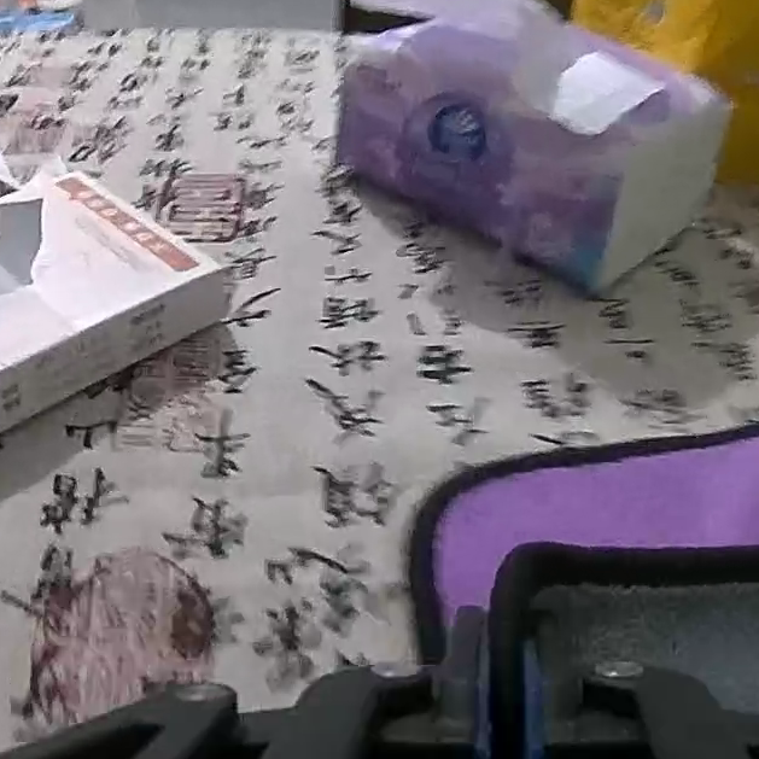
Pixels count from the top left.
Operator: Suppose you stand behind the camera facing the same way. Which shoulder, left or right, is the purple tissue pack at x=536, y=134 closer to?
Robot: right
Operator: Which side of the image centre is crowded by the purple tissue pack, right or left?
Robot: right
